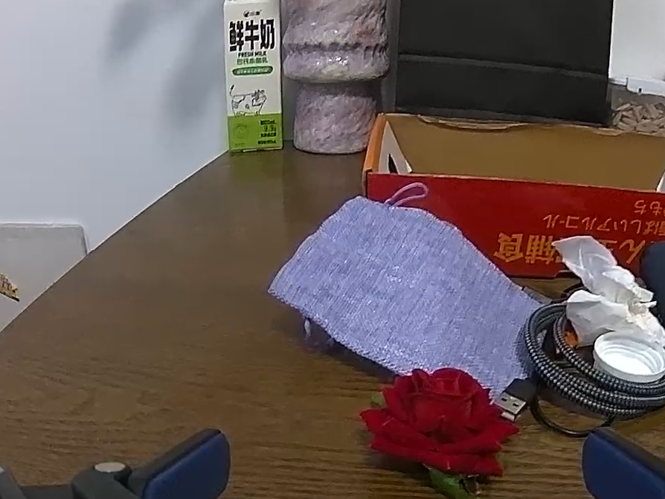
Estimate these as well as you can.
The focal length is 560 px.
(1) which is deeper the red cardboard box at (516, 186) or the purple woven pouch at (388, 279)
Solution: The red cardboard box is deeper.
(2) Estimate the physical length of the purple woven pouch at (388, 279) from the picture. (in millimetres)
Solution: It comes to about 138 millimetres.
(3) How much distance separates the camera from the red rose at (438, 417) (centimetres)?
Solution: Around 20.9 centimetres.
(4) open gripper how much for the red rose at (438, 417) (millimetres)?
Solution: I'd put it at 51 millimetres.
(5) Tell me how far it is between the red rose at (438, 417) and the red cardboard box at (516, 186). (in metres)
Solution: Close to 0.190 metres.
